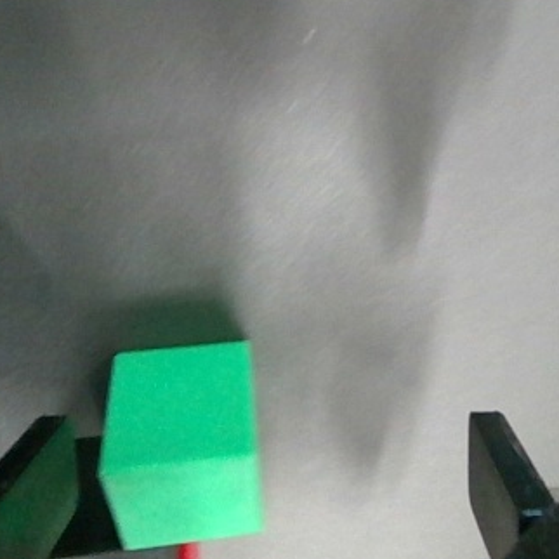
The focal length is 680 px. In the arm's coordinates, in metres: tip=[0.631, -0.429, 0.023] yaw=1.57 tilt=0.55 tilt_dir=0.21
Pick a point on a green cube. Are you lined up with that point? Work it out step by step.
Green cube: at (183, 445)
Spot straight below the gripper: (266, 378)
Offset right in the image ≈ -0.019 m
Offset up in the image ≈ 0.021 m, ignoring height (the point only appears below the landing spot because of the viewpoint)
Image right, in the arm's axes = (cos(yaw), sin(yaw)) = (cos(1.57), sin(1.57)) = (0.001, 1.000)
Image up, in the arm's axes = (-sin(yaw), cos(yaw)) = (-1.000, 0.001)
Move = offset right × image right + offset up × image up = -0.019 × (0.001, 1.000) + 0.021 × (-1.000, 0.001) = (-0.021, -0.019) m
Target = tip + move = (0.631, -0.429) + (-0.021, -0.019) = (0.610, -0.448) m
Length of the move = √((-0.021)² + (-0.019)²) = 0.028 m
Lined up (within 0.02 m)? 0.028 ≥ 0.02, so no
